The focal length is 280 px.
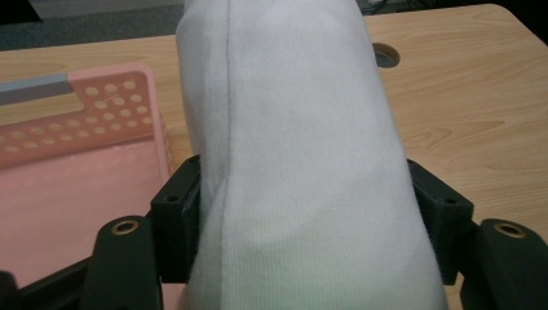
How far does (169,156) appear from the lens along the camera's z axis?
0.800 ft

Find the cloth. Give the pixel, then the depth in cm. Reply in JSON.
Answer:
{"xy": [297, 160], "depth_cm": 5.8}

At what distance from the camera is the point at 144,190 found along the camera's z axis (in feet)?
0.871

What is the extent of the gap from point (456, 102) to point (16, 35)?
1.753 metres

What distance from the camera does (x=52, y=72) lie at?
1.123ft

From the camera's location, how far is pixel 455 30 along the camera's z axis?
1.386ft

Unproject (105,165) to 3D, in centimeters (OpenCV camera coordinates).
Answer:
(-16.7, 1.1, 27.6)

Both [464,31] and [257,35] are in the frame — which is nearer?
[257,35]

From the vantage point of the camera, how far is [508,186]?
29.2 cm

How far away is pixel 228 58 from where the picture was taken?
0.069 m

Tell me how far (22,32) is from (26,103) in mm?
1425

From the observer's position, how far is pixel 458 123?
33.1 centimetres

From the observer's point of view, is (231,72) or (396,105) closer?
(231,72)

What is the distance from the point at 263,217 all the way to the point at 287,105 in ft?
0.083

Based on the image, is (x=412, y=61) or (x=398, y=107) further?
(x=412, y=61)

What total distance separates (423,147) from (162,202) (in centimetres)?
31.0

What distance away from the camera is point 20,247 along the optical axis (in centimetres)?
23.6

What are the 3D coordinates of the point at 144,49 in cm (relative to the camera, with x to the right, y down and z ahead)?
(-17.2, -14.0, 36.9)
